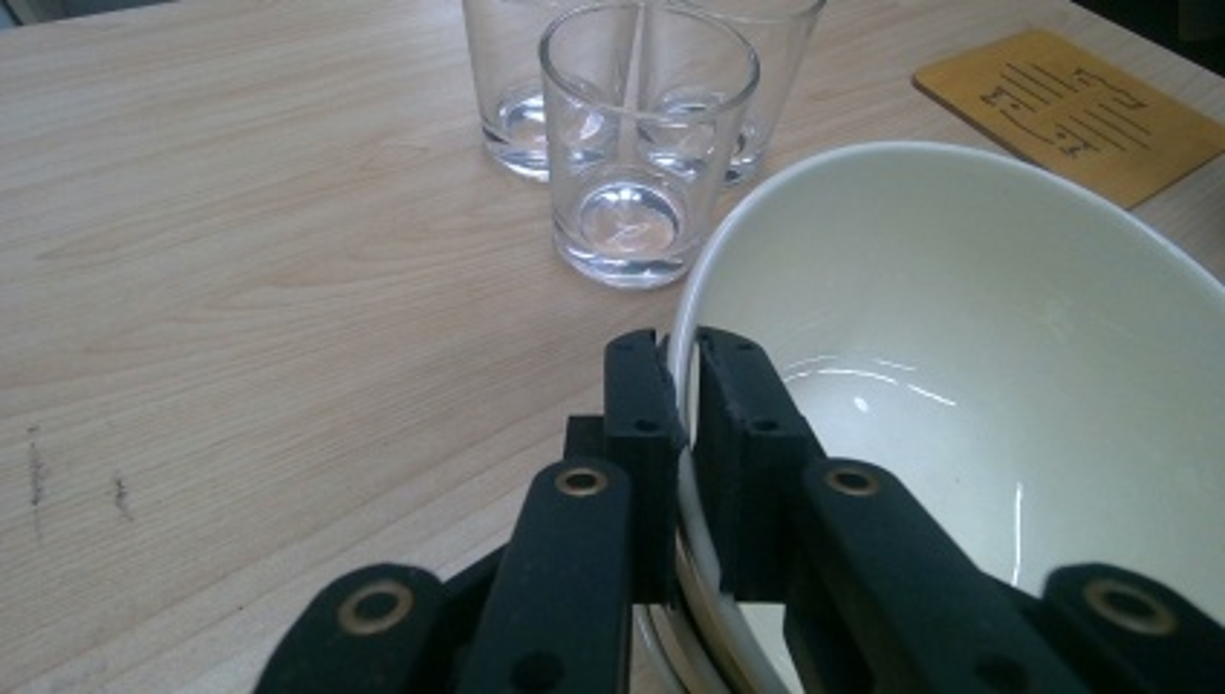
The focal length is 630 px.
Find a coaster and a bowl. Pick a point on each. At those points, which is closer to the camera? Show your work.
Coaster: pixel (1053, 102), depth: about 36.7 cm
Bowl: pixel (1006, 339), depth: about 16.3 cm
Compare the depths: 16.3 < 36.7
Answer: bowl
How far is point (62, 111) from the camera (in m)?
0.292
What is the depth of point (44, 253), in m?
0.243
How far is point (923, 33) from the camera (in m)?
0.409
